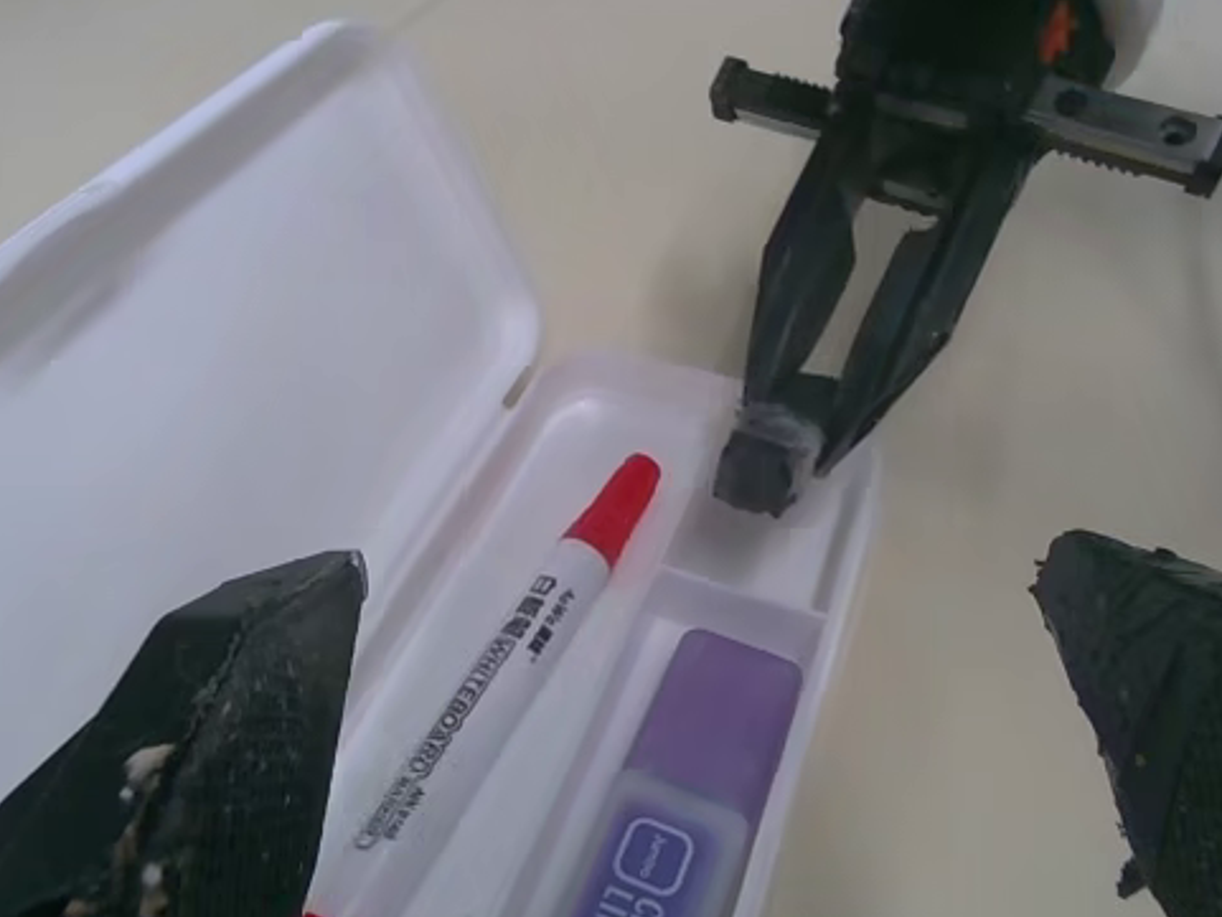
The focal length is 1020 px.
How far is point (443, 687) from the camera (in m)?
0.210
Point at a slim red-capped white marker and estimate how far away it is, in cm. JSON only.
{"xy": [382, 867], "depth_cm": 18.5}
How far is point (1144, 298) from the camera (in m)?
0.299
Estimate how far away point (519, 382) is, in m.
0.272
